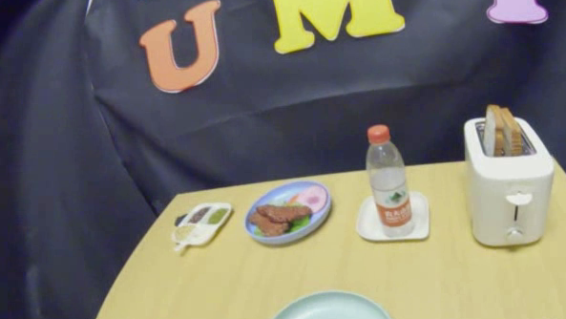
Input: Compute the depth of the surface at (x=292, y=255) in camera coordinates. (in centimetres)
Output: 57.4
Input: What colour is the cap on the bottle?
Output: The bottle's cap is orange-red.
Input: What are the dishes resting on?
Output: A light wooden table.
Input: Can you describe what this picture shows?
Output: A light wooden table holds a toaster with bread in it, a bottle on a white dish, a plate of food and other dishes, in front of a dark cloth backdrop with colourful letters.
